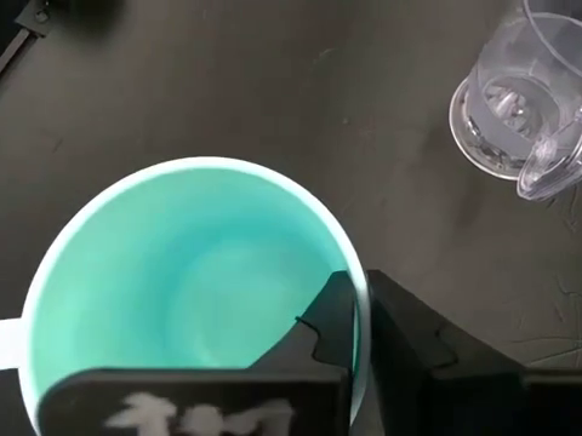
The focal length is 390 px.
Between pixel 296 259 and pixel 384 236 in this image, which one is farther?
pixel 384 236

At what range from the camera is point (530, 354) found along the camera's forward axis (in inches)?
7.15

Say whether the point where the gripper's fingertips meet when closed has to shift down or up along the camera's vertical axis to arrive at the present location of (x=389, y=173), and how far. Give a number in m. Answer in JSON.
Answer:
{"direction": "up", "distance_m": 0.043}

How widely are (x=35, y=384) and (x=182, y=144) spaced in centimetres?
15.3

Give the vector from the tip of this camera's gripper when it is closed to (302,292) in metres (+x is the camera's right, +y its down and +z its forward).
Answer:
(-0.015, 0.009, 0.040)

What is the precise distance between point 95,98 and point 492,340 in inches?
10.18

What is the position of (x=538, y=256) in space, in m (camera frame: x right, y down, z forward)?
(0.129, 0.020, 0.193)

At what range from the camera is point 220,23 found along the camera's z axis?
0.25 m

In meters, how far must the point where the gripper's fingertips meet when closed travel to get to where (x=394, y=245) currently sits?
0.10

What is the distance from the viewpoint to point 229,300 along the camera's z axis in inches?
5.94

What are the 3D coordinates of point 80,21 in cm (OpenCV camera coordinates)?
(-13.3, -12.5, 25.8)

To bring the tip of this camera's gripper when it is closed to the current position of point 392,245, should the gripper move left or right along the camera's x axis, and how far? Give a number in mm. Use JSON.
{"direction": "right", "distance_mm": 34}

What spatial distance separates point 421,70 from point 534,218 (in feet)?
0.35

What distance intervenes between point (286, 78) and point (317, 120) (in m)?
0.03

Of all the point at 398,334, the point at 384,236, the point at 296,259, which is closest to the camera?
the point at 398,334

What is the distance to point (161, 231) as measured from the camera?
132 millimetres

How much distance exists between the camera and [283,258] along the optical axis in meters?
0.15

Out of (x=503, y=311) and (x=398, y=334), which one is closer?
(x=398, y=334)

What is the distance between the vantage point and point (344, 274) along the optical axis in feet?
0.33

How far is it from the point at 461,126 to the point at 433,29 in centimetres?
8.0

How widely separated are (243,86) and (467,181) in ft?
0.46

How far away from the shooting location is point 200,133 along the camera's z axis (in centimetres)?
22.9

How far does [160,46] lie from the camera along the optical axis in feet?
0.81

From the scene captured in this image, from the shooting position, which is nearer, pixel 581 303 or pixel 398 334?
pixel 398 334

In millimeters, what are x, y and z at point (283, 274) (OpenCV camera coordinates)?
(-3, 21, 149)

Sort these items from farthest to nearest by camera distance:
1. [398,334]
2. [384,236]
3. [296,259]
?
[384,236], [296,259], [398,334]

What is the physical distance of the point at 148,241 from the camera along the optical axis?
0.428ft
